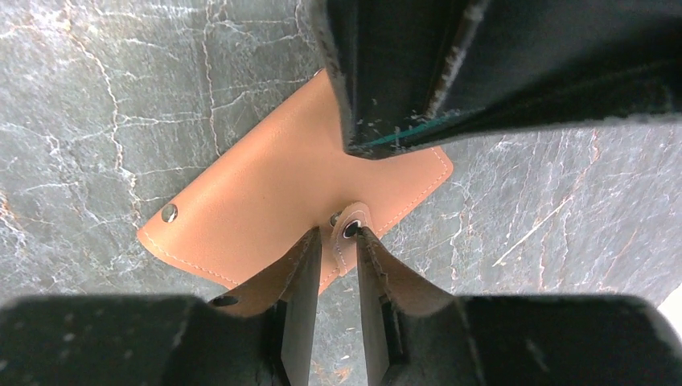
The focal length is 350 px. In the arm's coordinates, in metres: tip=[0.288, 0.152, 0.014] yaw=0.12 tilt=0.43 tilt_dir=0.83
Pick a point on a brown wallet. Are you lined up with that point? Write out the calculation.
Brown wallet: pixel (285, 180)
Going straight down, the gripper lands at: (335, 233)
Gap right in the image ≈ -0.018 m
Gap up in the image ≈ 0.027 m
Image right, in the arm's axes = (cos(yaw), sin(yaw)) = (cos(0.12), sin(0.12)) = (0.993, 0.120)
Image up, in the arm's axes = (-sin(yaw), cos(yaw)) = (-0.120, 0.993)
Move = gap right × image right + gap up × image up = -0.018 × (0.993, 0.120) + 0.027 × (-0.120, 0.993) = (-0.021, 0.025) m
Goal = tip + move = (0.288, 0.152) + (-0.021, 0.025) = (0.267, 0.177) m
Distance to move = √((-0.021)² + 0.025²) = 0.033 m
Lined up (within 0.02 m)? 0.033 ≥ 0.02, so no
